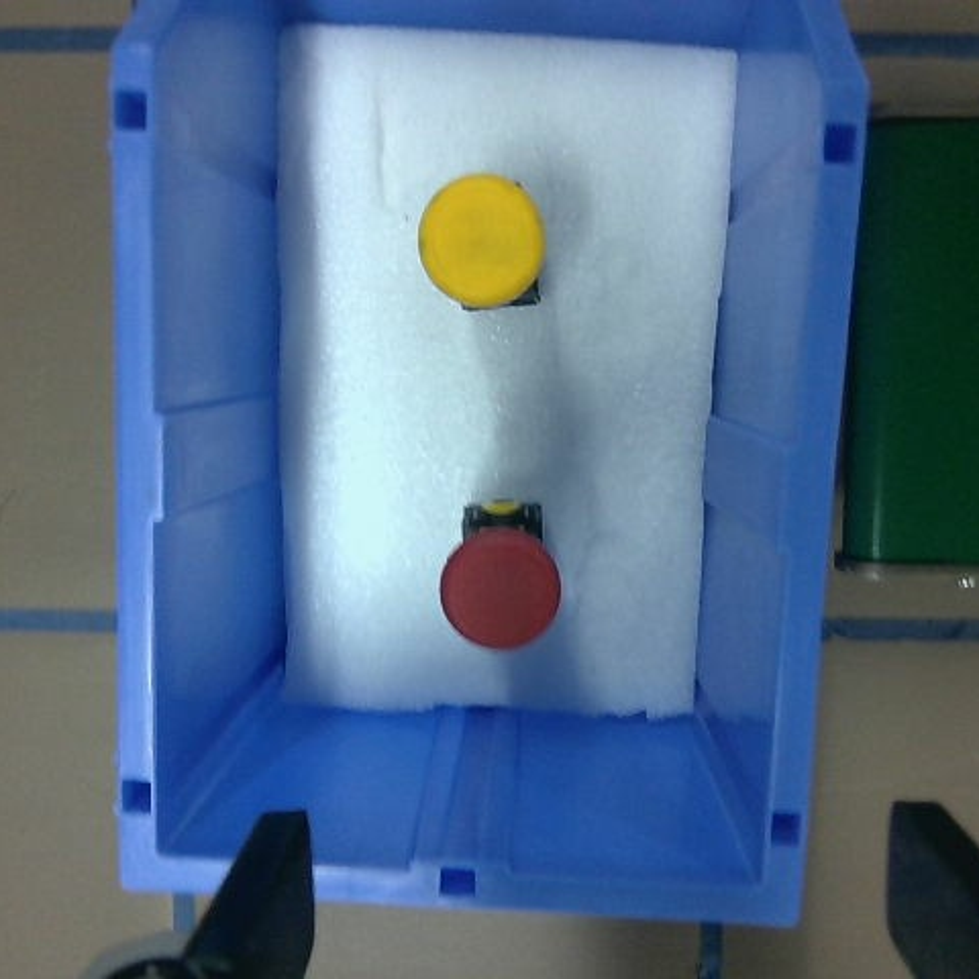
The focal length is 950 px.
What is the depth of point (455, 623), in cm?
29.8
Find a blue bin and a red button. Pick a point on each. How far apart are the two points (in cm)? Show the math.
Blue bin: pixel (480, 806), depth ≈ 31.3 cm
Red button: pixel (498, 580), depth ≈ 29.6 cm
Gap across the image ≈ 7.7 cm
Depth gap = 31.3 − 29.6 = 1.7 cm
Distance = √(gap across the image² + depth gap²) = √(7.7² + 1.7²) = 7.9 cm
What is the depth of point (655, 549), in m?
0.374
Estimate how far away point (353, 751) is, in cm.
35.1
